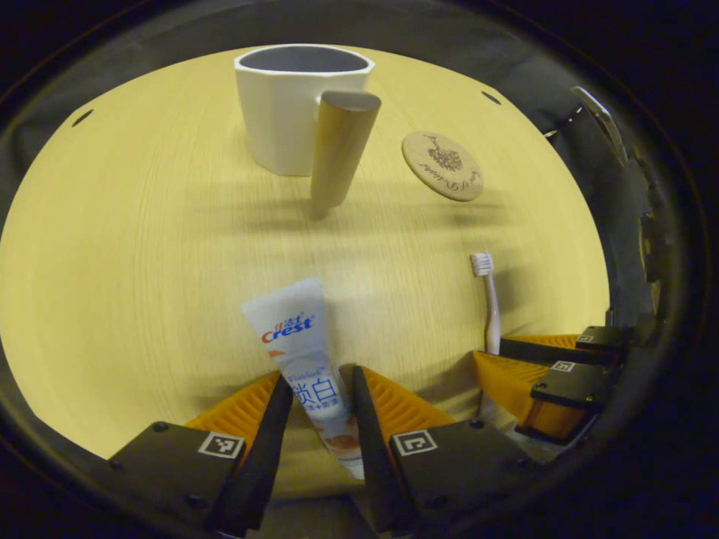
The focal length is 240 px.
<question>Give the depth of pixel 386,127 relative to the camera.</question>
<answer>About 20.5 cm.</answer>
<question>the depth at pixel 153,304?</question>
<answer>About 12.0 cm.</answer>
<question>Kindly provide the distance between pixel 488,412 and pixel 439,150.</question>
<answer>About 29.5 cm.</answer>
